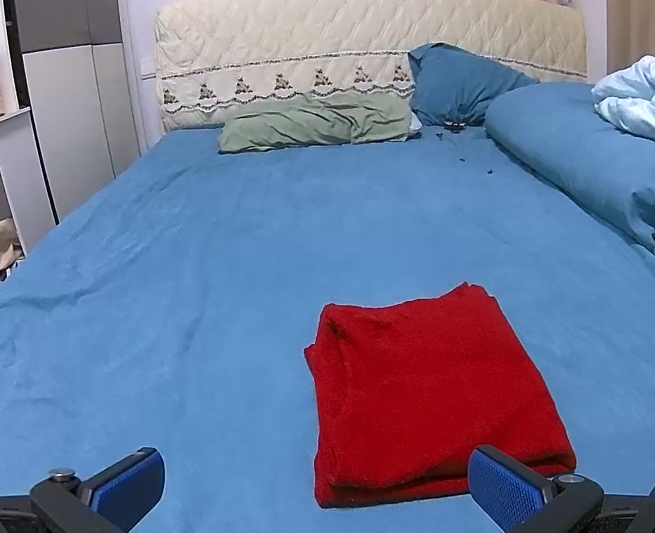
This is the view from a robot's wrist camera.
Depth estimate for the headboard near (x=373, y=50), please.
Looks like 166.6 centimeters.
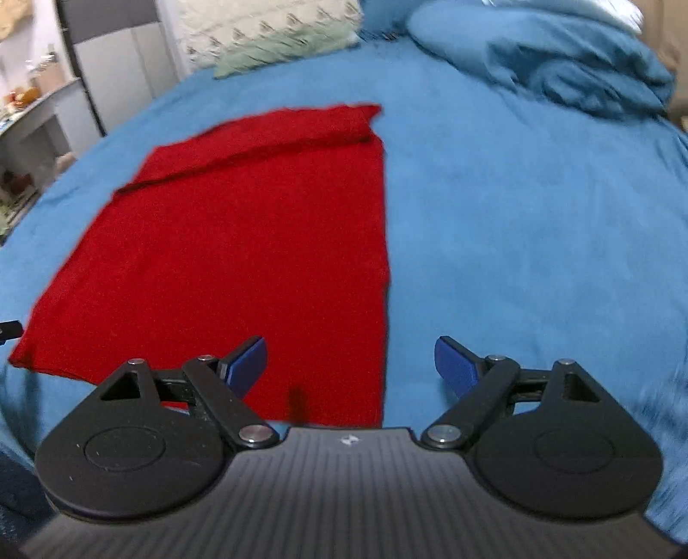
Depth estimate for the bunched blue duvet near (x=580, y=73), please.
Looks like 39.9 centimeters.
